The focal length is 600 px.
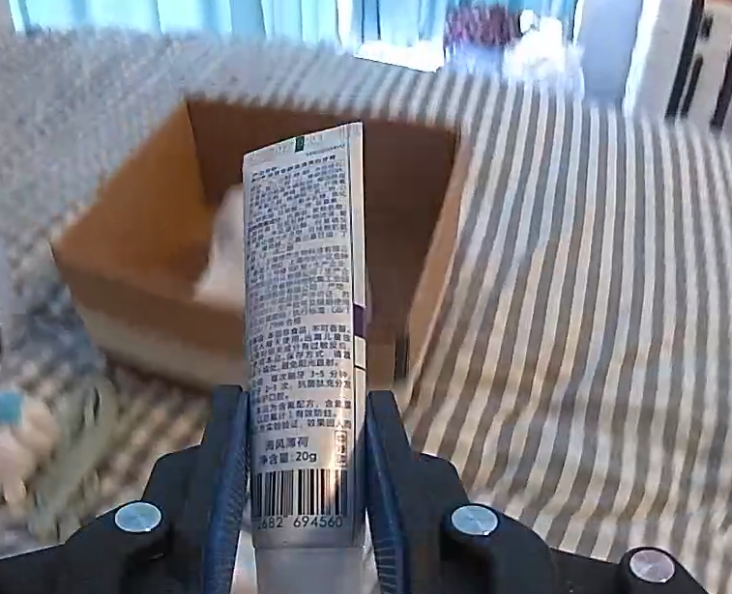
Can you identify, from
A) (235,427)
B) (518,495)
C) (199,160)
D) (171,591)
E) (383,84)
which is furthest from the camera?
(383,84)

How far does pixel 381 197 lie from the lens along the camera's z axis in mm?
458

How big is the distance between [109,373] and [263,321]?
1.065ft

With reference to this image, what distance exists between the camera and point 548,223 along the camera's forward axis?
48.1 centimetres

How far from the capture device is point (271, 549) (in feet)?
0.357

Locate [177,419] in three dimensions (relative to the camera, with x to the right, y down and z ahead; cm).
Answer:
(-11.9, 8.0, 36.5)

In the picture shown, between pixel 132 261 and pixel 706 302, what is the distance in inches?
17.22

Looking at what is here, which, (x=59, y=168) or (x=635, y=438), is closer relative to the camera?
(x=635, y=438)

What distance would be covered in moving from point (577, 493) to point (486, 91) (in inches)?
17.26

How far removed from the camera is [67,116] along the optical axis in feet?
1.970

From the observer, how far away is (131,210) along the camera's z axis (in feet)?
1.318

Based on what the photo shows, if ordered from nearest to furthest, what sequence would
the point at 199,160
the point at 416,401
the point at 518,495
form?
the point at 518,495
the point at 416,401
the point at 199,160

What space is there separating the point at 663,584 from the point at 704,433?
0.340 metres

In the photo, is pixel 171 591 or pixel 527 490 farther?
pixel 527 490

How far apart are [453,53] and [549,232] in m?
1.760

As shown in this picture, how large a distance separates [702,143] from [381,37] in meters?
2.047

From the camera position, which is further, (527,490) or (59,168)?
(59,168)

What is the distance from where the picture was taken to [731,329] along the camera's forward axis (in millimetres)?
393

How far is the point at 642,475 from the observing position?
0.331 m

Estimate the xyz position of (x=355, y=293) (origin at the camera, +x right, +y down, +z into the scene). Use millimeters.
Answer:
(-2, -1, 120)

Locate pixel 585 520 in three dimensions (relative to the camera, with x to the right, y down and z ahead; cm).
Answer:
(12.5, 12.6, 30.5)

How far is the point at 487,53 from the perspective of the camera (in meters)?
1.952

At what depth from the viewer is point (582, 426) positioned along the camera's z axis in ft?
1.192
